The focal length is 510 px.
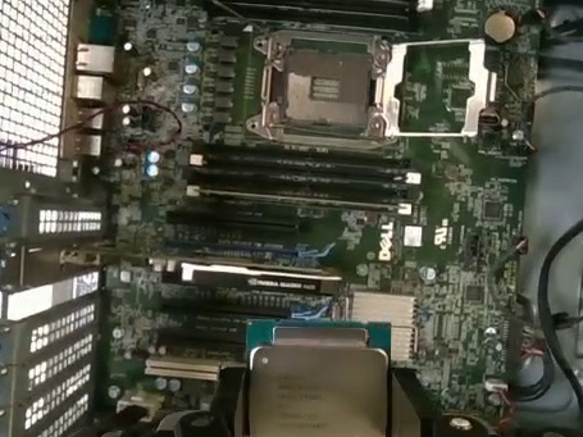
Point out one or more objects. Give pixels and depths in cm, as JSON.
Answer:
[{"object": "motherboard", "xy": [459, 250], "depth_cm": 35.2}, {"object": "cpu", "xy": [317, 410], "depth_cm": 15.6}]

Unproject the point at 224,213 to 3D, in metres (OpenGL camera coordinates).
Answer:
(-0.046, 0.003, -0.347)

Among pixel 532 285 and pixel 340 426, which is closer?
pixel 340 426

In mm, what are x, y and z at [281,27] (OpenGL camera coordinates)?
(-7, 130, -349)

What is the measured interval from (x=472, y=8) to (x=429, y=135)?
9.4 centimetres

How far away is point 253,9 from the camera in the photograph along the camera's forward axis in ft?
1.143

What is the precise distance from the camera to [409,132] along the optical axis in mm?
350

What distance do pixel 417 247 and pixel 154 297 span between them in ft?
0.607

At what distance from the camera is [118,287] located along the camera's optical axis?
34.9 centimetres

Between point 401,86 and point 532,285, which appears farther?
point 532,285

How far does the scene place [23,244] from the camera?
0.241 m

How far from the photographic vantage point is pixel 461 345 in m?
0.352

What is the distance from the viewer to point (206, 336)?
1.136 ft

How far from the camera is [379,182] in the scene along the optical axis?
346 mm

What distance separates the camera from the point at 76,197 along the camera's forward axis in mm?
301

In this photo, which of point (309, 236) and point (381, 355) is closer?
point (381, 355)

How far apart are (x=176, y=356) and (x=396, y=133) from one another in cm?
21.0

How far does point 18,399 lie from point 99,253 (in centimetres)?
8.5
